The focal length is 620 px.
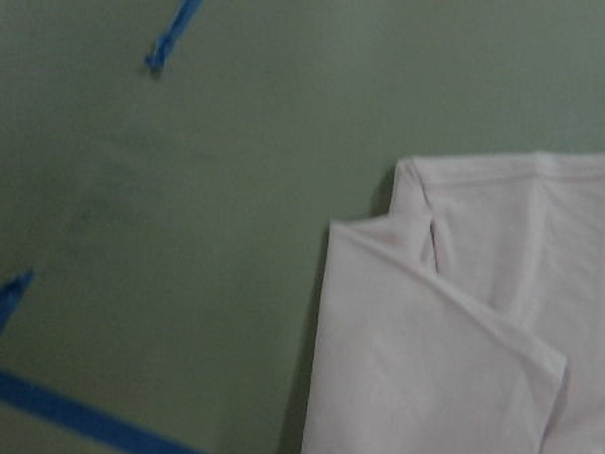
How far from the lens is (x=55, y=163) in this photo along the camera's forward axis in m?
0.271

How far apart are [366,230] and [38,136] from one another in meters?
0.147

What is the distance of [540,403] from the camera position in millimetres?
264

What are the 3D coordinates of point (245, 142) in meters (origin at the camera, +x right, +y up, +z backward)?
(-0.026, 0.039, -0.289)

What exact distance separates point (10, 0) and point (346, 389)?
0.231 meters

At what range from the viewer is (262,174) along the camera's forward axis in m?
0.284

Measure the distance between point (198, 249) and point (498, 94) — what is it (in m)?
0.174

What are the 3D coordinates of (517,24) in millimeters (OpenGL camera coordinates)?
(118, 112, -339)

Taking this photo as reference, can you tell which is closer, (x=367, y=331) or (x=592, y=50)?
(x=367, y=331)

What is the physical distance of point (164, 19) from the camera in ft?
1.000

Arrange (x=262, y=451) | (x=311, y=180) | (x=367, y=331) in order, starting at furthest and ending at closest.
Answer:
(x=311, y=180) > (x=367, y=331) > (x=262, y=451)

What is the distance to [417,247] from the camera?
28.2 cm

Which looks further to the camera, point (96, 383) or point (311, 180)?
point (311, 180)

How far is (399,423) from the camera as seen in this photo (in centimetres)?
24.9

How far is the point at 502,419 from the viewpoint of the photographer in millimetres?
258

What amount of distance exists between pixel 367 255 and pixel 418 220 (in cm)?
3.1

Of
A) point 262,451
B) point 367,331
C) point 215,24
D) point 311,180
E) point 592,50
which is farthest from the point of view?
point 592,50

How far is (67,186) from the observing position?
0.882ft

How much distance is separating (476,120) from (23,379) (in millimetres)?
234

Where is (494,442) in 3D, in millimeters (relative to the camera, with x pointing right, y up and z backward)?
(81, -90, -253)

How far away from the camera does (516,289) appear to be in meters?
0.283

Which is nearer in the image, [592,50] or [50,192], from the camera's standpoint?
[50,192]

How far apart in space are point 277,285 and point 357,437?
0.232ft
